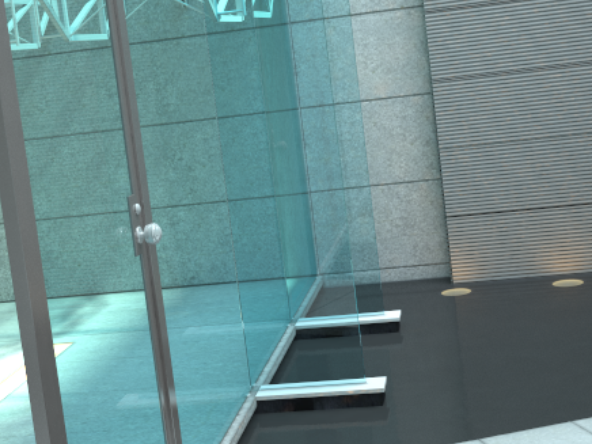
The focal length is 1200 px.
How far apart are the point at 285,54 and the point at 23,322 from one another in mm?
1867

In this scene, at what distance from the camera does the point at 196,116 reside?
11.7 ft

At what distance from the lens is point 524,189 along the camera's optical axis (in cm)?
546

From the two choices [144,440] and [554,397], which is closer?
[144,440]

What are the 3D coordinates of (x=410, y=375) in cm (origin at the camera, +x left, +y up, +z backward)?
(-39, -52, -418)

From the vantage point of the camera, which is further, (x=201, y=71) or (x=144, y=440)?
(x=201, y=71)

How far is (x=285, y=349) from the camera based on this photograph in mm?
3941

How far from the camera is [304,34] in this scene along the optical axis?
377 cm

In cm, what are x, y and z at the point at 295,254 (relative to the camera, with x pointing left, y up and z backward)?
(0, -10, -389)

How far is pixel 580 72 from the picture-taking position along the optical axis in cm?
534

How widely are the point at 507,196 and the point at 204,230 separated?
2.29m

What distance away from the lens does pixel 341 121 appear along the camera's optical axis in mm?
4742

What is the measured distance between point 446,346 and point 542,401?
0.78 meters

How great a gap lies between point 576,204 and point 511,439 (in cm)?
238

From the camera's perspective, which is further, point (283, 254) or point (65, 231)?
point (283, 254)

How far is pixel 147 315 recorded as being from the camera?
2.87m

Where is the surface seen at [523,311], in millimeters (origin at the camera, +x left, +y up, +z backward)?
(-908, -357, -4900)

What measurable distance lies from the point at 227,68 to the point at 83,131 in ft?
4.43

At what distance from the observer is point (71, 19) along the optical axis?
2508mm

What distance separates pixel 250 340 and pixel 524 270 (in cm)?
196

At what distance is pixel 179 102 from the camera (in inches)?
133

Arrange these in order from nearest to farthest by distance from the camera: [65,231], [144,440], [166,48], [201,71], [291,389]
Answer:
[65,231]
[144,440]
[166,48]
[201,71]
[291,389]

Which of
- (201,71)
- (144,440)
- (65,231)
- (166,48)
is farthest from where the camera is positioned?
(201,71)
